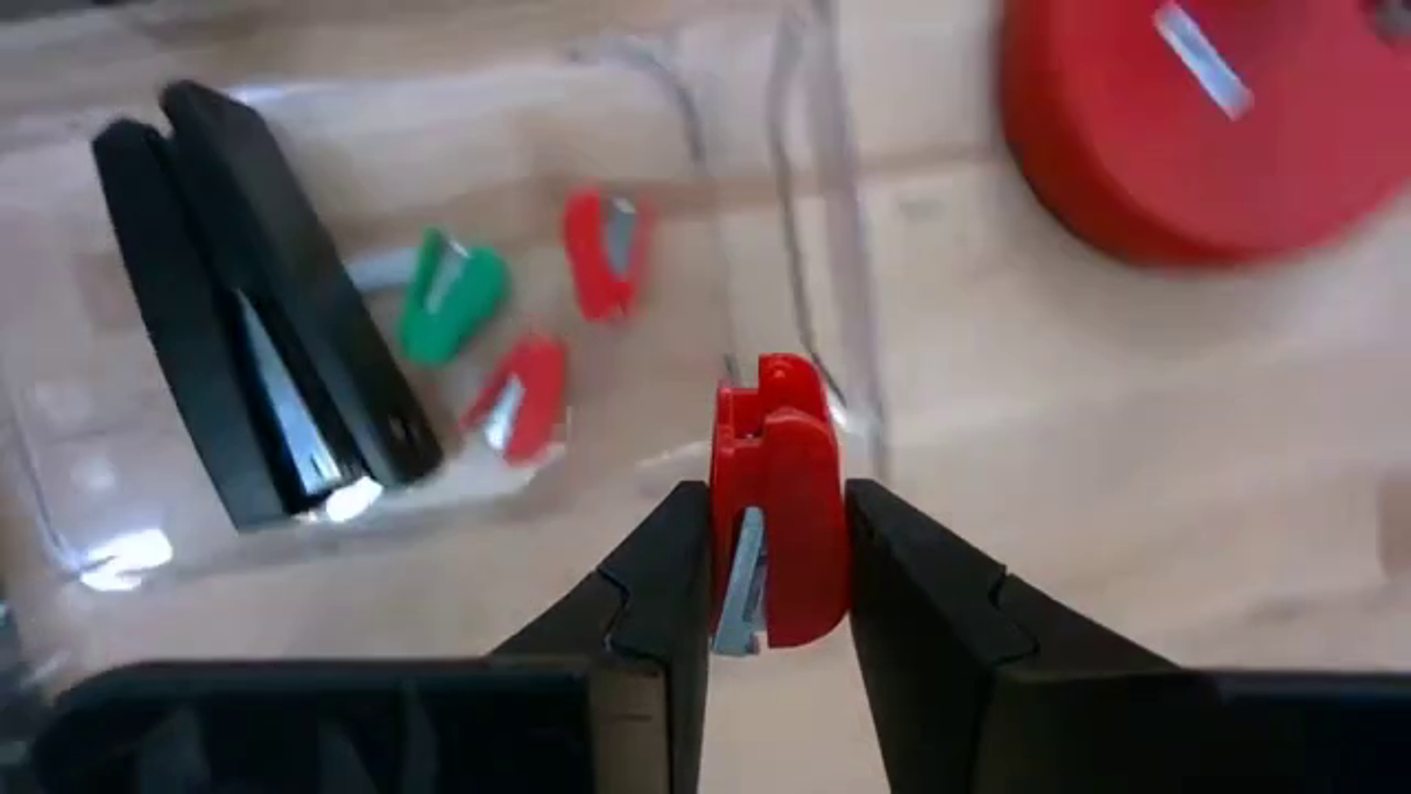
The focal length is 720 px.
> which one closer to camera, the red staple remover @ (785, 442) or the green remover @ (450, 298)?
the red staple remover
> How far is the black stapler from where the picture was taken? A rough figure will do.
approximately 20 cm
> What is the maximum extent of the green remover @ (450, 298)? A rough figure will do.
approximately 4 cm
